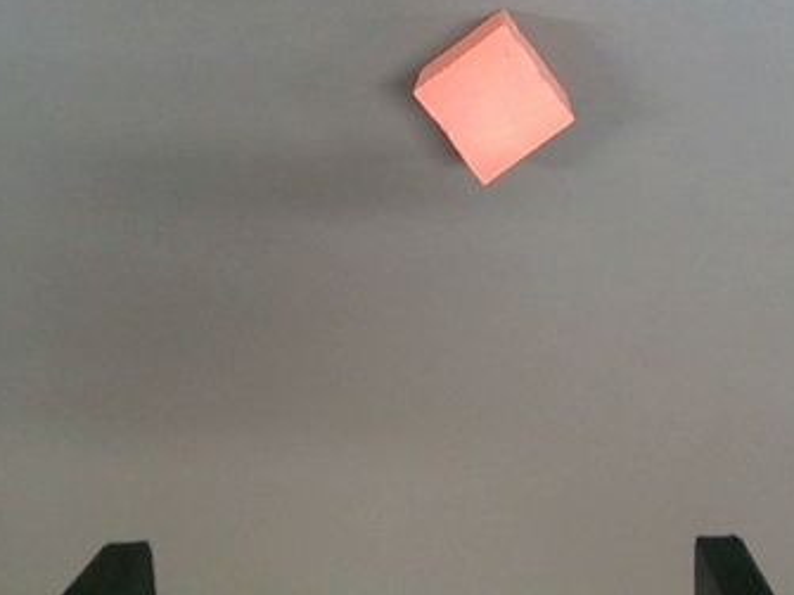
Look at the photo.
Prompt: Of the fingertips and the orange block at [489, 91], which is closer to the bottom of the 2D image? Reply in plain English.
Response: The fingertips are nearer the bottom of the 2D image than the orange block at [489, 91].

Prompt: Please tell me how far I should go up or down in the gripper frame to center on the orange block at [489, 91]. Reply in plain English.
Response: You need 3.5 in up.

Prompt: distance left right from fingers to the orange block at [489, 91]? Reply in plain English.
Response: About 0.6 in right, I think.

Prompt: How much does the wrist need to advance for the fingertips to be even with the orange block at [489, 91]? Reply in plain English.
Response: Close to 12.9 in.

